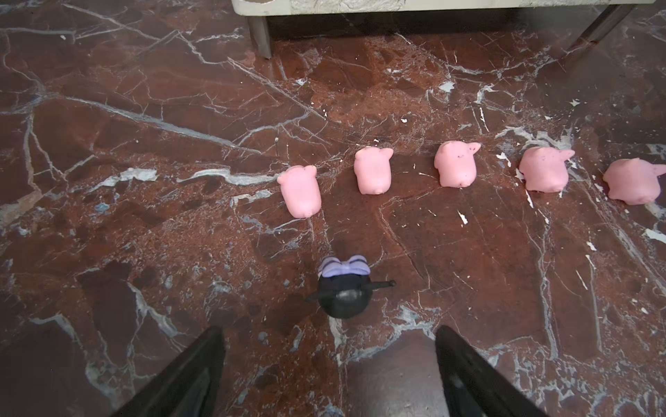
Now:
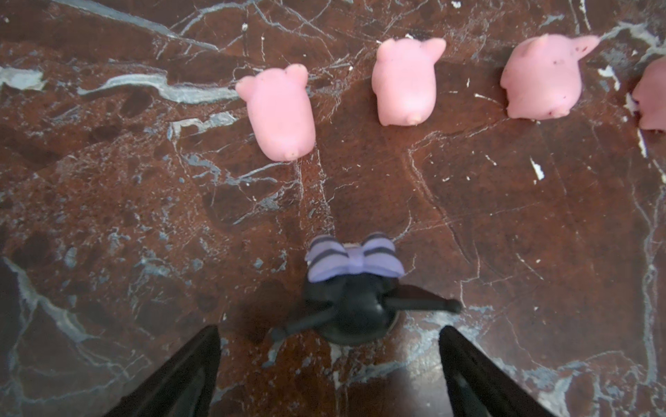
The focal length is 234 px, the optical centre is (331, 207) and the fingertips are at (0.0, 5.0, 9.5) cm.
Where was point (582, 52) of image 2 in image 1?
[474, 150]
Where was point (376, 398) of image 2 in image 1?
[366, 371]
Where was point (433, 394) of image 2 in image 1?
[404, 367]
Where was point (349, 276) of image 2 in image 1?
[342, 275]
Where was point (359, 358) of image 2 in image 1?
[353, 344]
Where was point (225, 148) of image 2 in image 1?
[265, 211]
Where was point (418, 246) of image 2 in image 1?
[388, 269]
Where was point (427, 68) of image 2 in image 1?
[384, 162]
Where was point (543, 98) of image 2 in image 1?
[454, 176]
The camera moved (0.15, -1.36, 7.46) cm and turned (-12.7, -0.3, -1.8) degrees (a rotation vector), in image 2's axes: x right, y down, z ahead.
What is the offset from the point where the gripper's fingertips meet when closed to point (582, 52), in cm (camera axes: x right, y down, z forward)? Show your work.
Match in image 1: (474, 150)
Lens distortion: small
With the camera's turn undone = (474, 150) rotated by (12.7, 0.3, 1.8) degrees = (490, 96)
Parallax in x = 490 − 582 = -92 px
Pixels from centre = 490 − 331 = 159 px
Depth = (focal length × move right − pixels from centre × move ahead) / parallax = (234 × 0.15 − 159 × 7.46) / (-92) = (35.1 − 1186.14) / (-92) = -1151.04 / (-92) = 12.5 cm
Right of the camera ≈ 13.5 cm
Down from the camera ≈ -7.7 cm
From the fingertips = (right, down, depth) − fingertips = (13.5, -7.7, 12.5) − (0.0, 5.0, 9.5) = (13.5, -12.7, 3.0) cm
Would the fingertips close on that exact spot? no
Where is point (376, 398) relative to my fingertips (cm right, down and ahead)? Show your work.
Match in image 1: (366, 371)
Lens distortion: small
With the camera's turn undone = (366, 371) rotated by (12.7, 0.3, 1.8) degrees = (359, 304)
Parallax in y = 304 − 398 = -94 px
Pixels from centre = 304 − 207 = 97 px
Depth = (focal length × move down − pixels from centre × move ahead) / parallax = (234 × (-1.36) − 97 × 7.46) / (-94) = (-318.24 − 723.62) / (-94) = -1041.86 / (-94) = 11.1 cm
Right of the camera ≈ 2.2 cm
Down from the camera ≈ 8.5 cm
From the fingertips = (right, down, depth) − fingertips = (2.2, 8.5, 11.1) − (0.0, 5.0, 9.5) = (2.2, 3.5, 1.6) cm
Would the fingertips close on that exact spot? no
